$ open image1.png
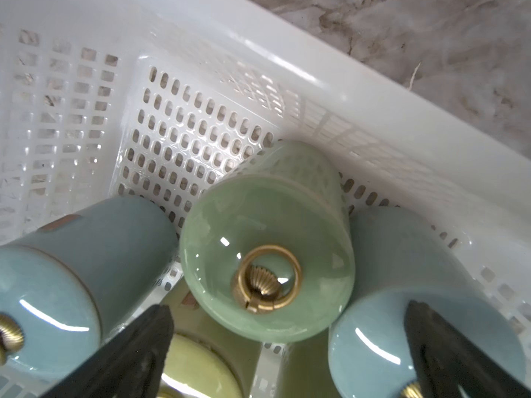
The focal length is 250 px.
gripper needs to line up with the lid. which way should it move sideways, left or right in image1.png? Left
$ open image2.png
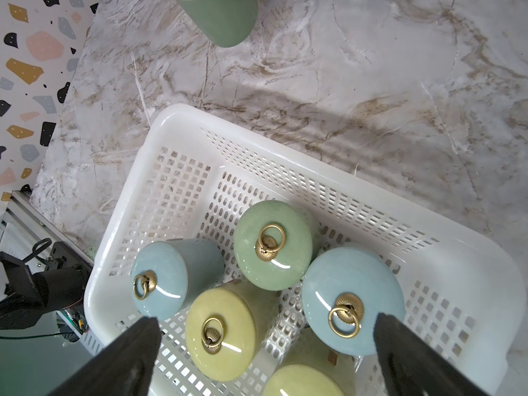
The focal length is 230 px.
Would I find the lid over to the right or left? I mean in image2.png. Right
